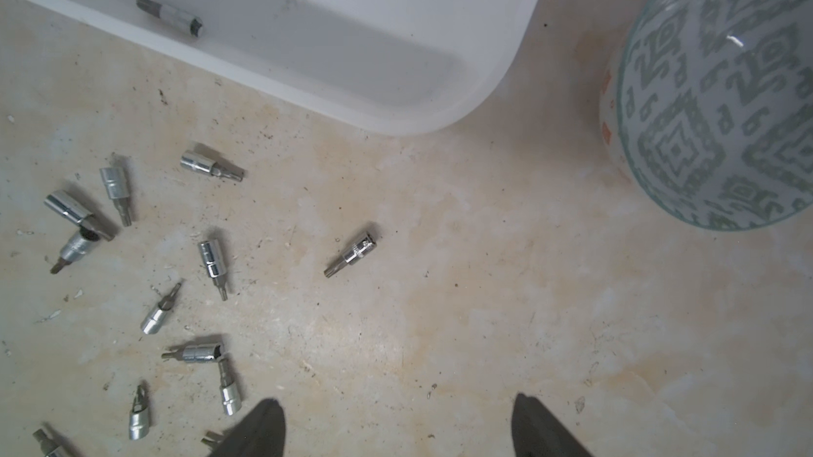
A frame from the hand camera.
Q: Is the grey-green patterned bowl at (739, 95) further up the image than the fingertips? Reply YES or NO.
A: YES.
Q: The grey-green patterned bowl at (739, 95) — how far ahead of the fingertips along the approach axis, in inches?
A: 5.0 in along the approach axis.
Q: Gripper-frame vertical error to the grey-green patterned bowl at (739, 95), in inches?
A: The gripper should go 2.5 in up.
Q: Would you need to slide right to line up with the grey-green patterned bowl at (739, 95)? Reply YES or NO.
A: YES
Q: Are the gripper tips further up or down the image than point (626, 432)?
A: The gripper tips are further up in the image.
